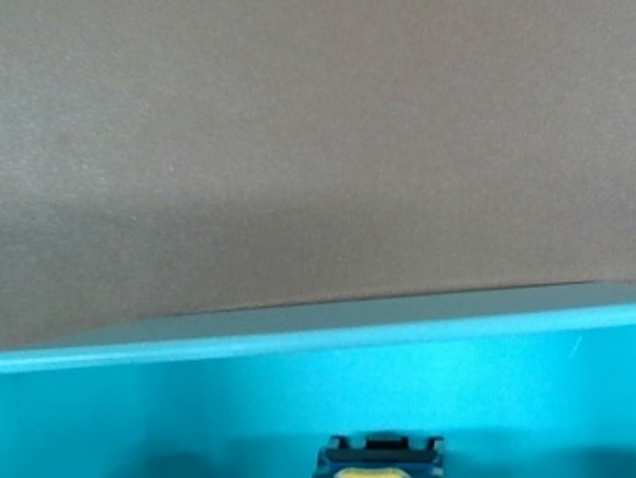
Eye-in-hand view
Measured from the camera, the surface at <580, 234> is 17.3 centimeters away.
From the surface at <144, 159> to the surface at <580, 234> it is 11.2 centimeters.
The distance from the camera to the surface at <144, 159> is 19.2 centimeters.
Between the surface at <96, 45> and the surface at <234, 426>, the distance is 10.3 centimeters.
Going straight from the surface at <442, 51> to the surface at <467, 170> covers 3.0 centimeters.
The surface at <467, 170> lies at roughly 17.7 centimeters from the camera.
